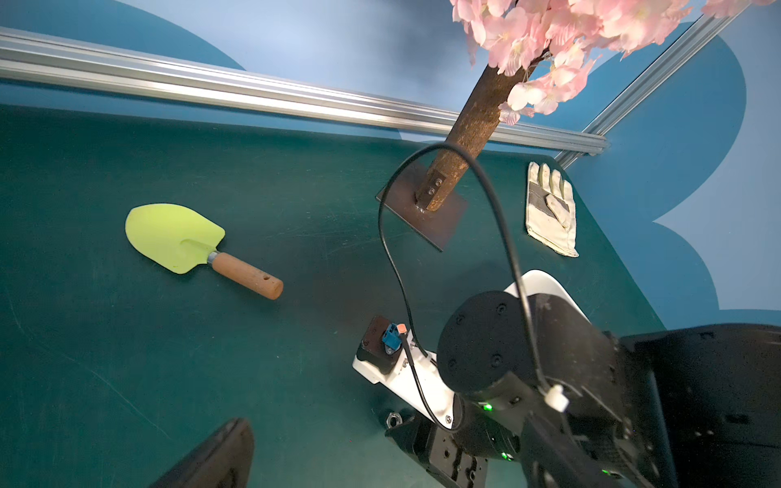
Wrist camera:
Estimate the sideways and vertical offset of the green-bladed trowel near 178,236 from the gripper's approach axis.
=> 23.5cm left, 2.7cm down
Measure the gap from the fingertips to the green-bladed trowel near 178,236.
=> 32.8cm
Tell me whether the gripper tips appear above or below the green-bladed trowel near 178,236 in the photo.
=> below
